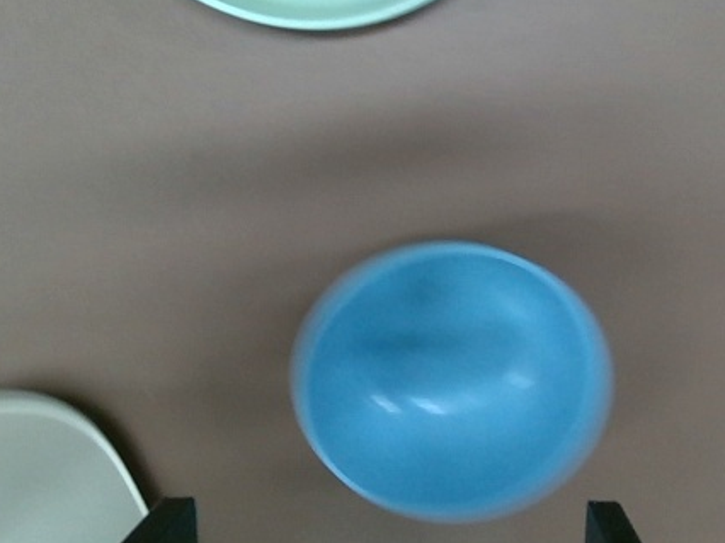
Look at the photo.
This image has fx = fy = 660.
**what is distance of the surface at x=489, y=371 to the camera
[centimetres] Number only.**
32.7

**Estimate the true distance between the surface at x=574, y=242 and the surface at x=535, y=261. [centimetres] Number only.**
2.1

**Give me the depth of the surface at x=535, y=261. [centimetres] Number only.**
32.2

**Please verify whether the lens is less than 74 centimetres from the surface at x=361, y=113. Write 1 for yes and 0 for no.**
1

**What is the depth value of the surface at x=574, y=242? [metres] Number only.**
0.318

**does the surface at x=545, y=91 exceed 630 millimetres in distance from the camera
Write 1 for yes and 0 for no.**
0

